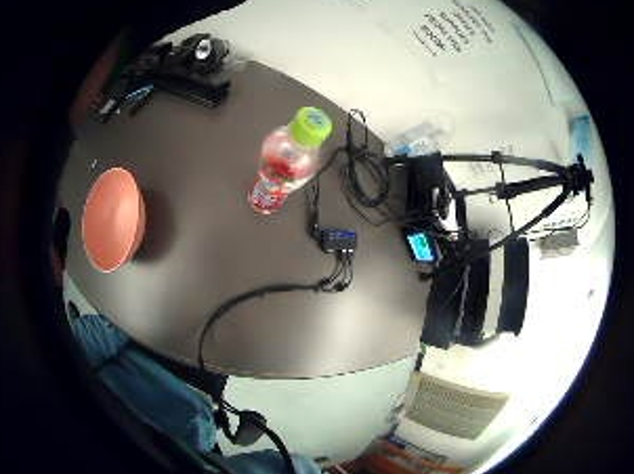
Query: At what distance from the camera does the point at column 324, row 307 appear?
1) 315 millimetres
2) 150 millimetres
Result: 1
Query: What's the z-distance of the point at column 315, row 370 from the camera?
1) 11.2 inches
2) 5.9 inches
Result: 1
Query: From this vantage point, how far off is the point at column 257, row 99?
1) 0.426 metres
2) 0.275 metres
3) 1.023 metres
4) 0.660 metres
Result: 2
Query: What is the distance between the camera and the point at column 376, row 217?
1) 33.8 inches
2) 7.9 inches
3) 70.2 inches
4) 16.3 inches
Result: 4
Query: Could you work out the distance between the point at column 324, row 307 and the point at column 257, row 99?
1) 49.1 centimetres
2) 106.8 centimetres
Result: 1
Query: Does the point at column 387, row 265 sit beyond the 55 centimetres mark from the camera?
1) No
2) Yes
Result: 1
